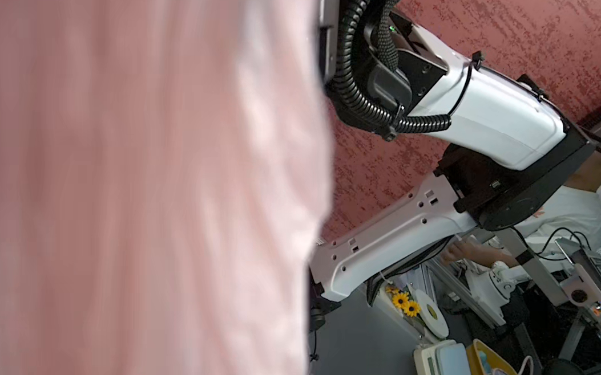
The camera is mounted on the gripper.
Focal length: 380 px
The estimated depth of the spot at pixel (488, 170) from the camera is 382 millimetres.
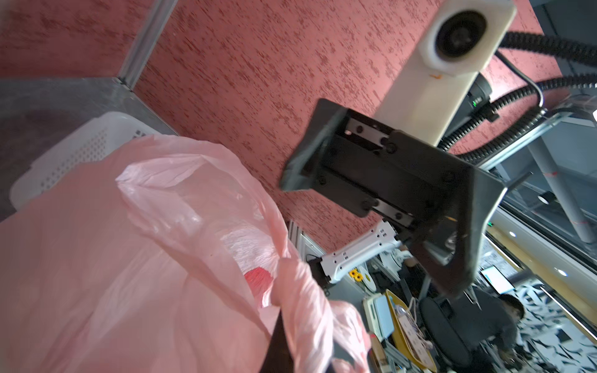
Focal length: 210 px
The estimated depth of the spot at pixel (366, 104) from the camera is 679 millimetres.
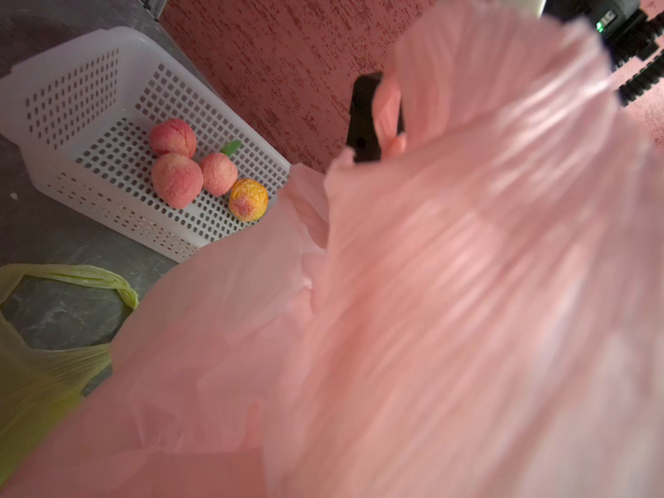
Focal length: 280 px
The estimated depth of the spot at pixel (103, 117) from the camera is 401 millimetres.
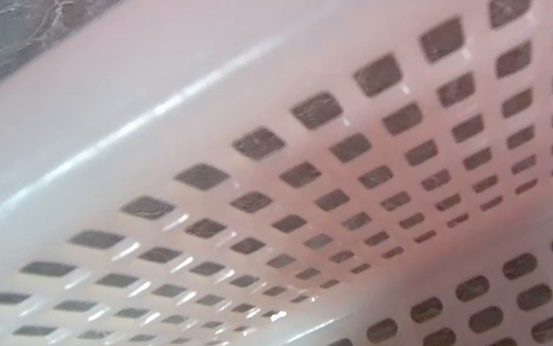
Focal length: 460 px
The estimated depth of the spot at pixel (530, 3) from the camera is 59 millimetres.
